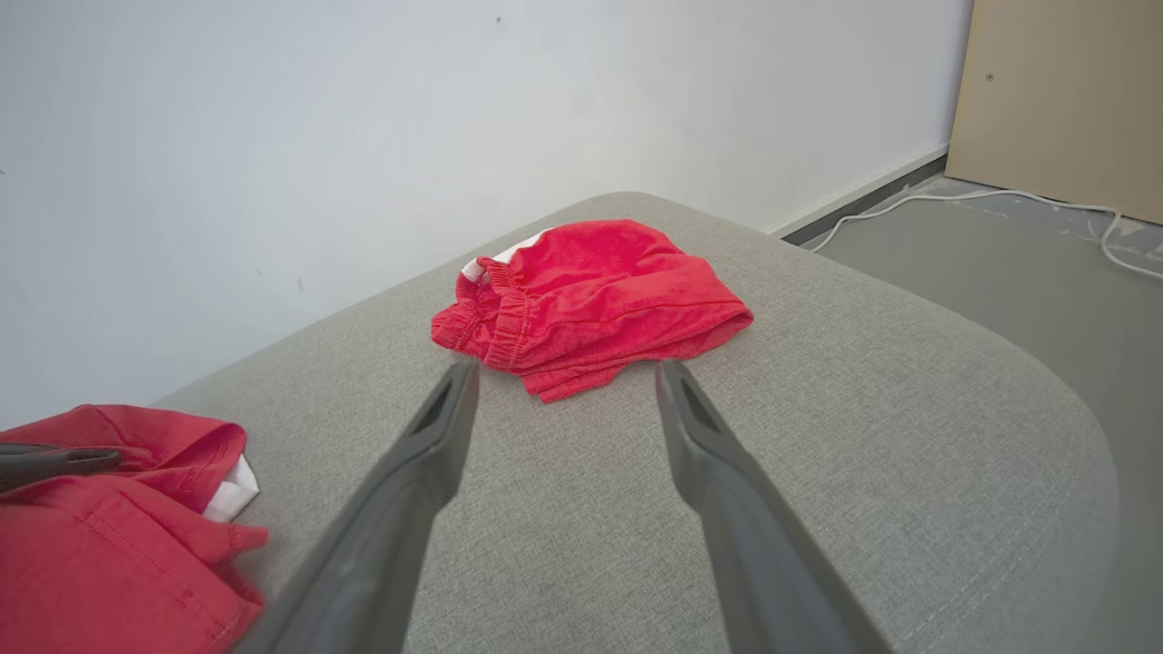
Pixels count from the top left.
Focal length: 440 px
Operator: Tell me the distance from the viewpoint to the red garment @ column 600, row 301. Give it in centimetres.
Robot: 26.0 centimetres
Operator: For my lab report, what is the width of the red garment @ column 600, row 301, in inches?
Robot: 6.7 inches
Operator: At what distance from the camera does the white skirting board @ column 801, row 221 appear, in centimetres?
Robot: 90.0 centimetres
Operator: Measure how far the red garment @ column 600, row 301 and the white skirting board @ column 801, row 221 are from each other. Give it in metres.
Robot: 0.804 metres
